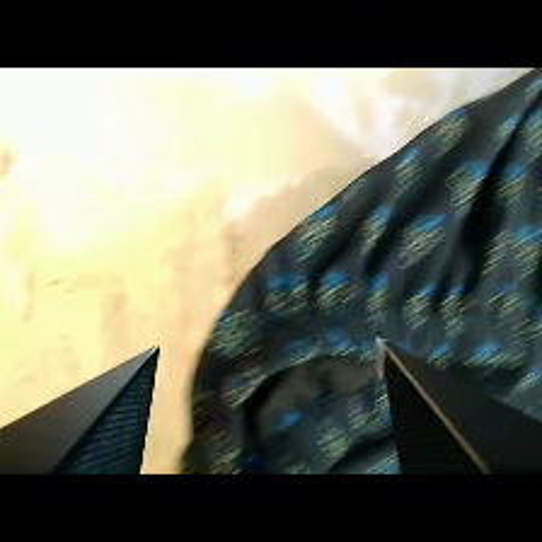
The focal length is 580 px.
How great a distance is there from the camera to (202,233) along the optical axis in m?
0.297

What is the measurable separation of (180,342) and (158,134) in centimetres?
10.4

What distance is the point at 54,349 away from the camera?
0.266 metres

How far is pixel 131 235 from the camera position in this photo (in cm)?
27.7

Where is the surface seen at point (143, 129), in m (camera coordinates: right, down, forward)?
(-0.051, -0.071, 0.272)

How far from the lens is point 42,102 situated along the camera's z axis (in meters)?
0.242

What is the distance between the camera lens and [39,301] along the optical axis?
0.848 feet

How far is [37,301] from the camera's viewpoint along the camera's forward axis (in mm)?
258

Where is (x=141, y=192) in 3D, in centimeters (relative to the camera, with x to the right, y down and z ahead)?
(-5.3, -4.2, 27.7)

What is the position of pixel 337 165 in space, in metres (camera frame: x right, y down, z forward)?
(0.049, -0.067, 0.338)

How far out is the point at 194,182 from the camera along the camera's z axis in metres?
0.292

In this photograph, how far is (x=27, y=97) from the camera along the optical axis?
0.784ft

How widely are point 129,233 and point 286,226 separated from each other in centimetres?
9.1

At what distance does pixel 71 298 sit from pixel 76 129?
7.5 cm

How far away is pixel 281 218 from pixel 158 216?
7.2 centimetres

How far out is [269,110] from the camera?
1.022 ft

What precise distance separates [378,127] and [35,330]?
0.741 feet

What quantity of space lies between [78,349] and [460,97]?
0.929 ft
